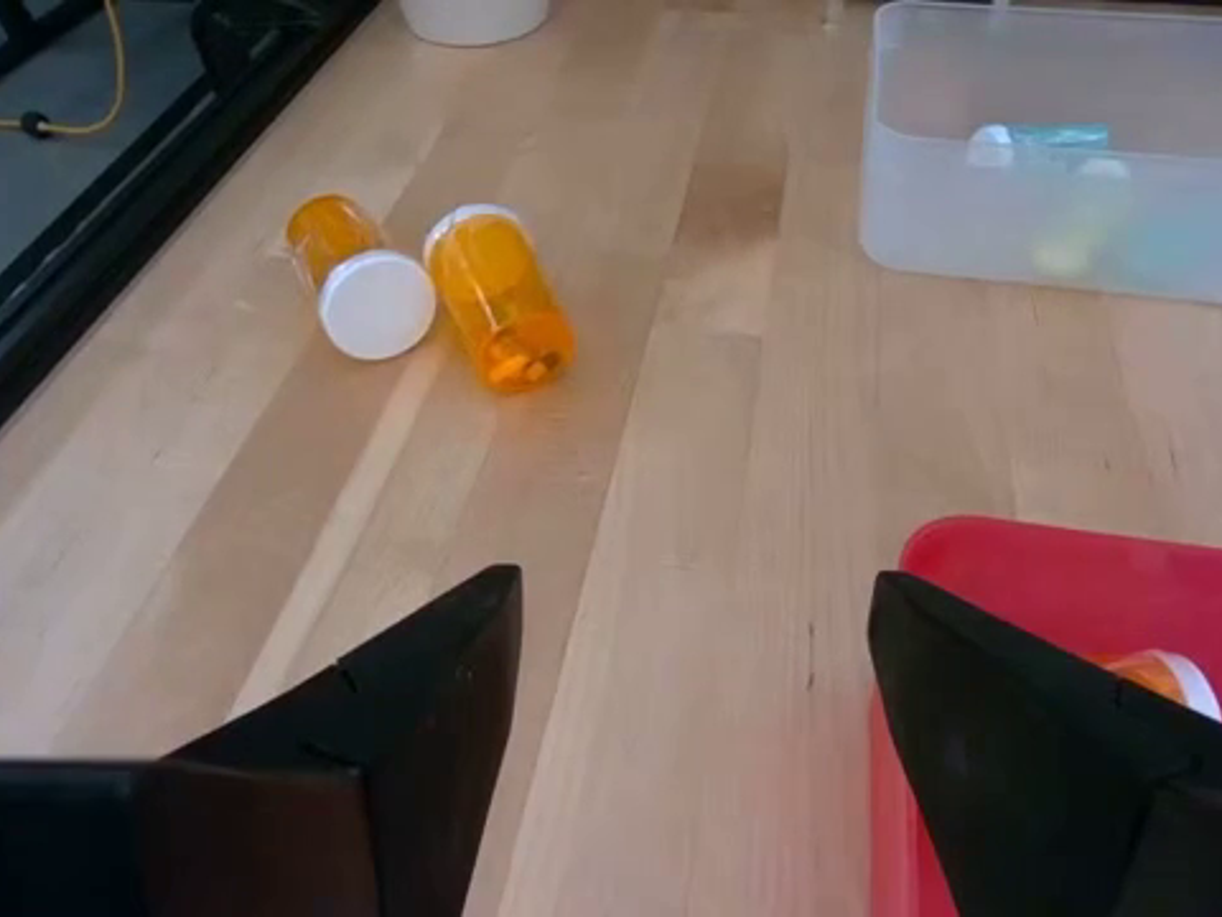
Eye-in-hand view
Give me the range from the camera to the white cap at (378,296). Answer in millimetres. Number only.
319

Give me the range from the camera to the translucent orange medicine bottle at (492,284). Answer in millimetres. Number only.
315

how far apart the white cap at (378,296) and the translucent orange medicine bottle at (492,284)
Answer in millimetres. Number only.
45

Give me the width of the translucent orange medicine bottle at (492,284), please. Answer in millimetres. Number only.
38

